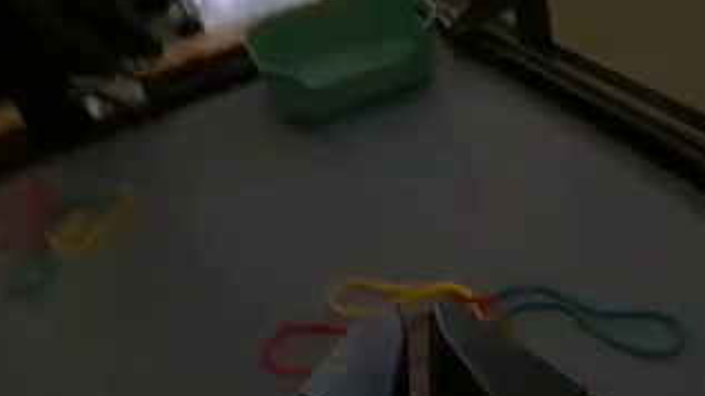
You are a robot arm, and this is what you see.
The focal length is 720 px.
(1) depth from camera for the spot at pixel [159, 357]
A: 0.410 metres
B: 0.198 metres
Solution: A
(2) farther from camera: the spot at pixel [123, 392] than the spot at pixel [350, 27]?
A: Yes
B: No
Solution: B
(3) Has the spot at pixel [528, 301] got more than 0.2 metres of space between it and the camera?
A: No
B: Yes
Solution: B
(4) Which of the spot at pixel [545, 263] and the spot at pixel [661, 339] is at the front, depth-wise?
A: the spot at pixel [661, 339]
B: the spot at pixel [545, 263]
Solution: A
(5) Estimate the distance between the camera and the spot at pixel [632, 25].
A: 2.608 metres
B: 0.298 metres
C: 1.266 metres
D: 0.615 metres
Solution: A
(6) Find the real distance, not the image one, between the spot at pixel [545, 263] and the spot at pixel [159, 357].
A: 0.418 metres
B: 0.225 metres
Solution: B
